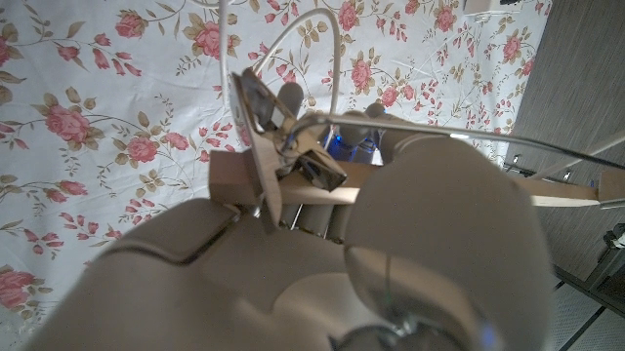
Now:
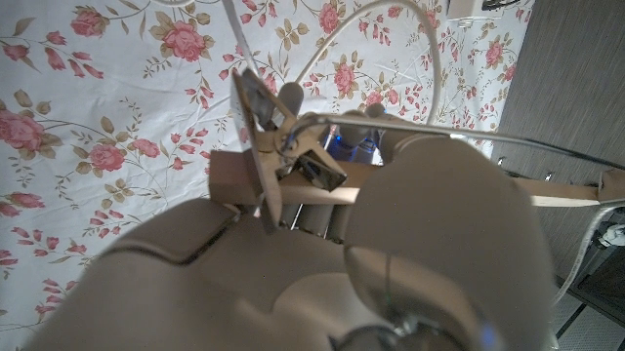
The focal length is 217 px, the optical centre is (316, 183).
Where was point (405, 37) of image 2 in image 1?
[422, 33]
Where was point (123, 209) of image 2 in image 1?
[154, 198]
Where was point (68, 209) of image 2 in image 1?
[107, 197]
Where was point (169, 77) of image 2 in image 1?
[199, 74]
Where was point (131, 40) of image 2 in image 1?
[166, 40]
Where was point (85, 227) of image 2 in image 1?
[121, 214]
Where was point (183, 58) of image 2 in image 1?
[212, 57]
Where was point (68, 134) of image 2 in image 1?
[110, 127]
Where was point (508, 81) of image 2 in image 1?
[525, 76]
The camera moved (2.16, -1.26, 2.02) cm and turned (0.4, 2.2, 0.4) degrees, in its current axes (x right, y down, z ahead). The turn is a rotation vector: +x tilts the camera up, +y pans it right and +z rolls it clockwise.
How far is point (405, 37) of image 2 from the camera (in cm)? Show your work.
Match in image 1: (422, 33)
Lens distortion: small, but non-square pixels can throw off triangulation
Depth ≈ 56.7 cm
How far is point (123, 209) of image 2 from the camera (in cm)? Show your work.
Match in image 1: (154, 198)
Lens distortion: small
Corrected for the turn = (154, 198) rotated by (-0.4, -2.2, -0.4) degrees = (141, 201)
Shift in x = 141 - 123 = 18 px
Pixels from centre = 141 - 316 = -175 px
Depth = (focal length · move right - pixels from centre · move ahead) / shift = (217 · 2.16 - (-175) · 2.02) / 18 = (468.72 - (-353.5)) / 18 = 822.22 / 18 = 45.7 cm
